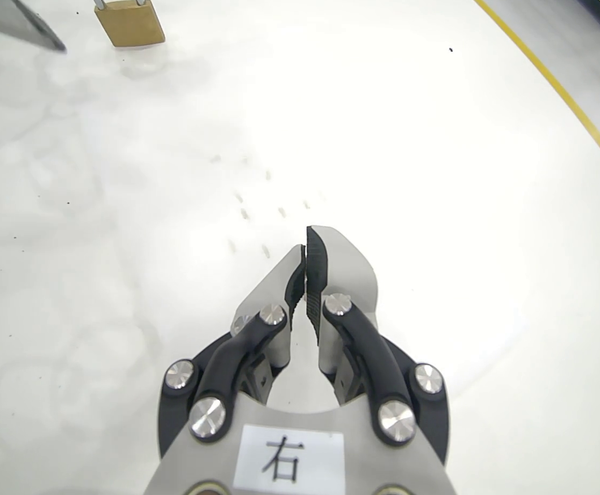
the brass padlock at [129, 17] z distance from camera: 188 mm
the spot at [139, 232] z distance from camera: 171 mm
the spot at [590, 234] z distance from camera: 198 mm
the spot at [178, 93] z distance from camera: 200 mm
